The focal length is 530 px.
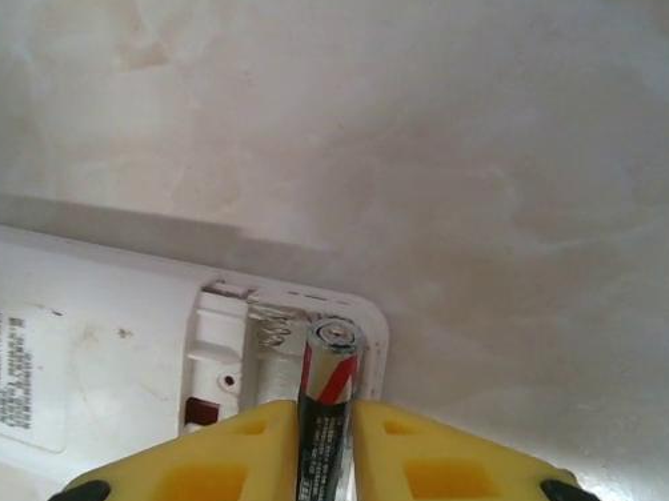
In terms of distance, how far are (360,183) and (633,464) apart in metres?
0.075

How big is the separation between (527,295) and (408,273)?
0.075ft

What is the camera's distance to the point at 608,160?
0.311 feet

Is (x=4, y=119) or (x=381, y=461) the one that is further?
(x=4, y=119)

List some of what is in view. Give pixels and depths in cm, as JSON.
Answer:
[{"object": "remote", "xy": [69, 329], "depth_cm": 10.7}, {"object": "battery", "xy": [328, 389], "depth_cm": 9.1}]

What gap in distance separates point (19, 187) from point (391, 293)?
9.4 cm

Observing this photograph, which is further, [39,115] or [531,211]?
[39,115]

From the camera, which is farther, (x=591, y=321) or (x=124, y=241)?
(x=124, y=241)

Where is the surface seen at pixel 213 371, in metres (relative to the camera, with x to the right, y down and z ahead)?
(-0.023, 0.023, 0.102)

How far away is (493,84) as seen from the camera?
0.320ft

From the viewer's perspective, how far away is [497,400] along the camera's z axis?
106mm

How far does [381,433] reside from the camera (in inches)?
3.07

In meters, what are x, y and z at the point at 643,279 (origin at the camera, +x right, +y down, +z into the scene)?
(0.056, 0.005, 0.096)

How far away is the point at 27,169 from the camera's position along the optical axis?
0.125m

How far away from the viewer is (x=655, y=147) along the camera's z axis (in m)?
0.093

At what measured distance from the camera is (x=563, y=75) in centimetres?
9.4

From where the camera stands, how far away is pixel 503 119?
0.322 ft

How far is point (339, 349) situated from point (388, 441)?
1.9 cm
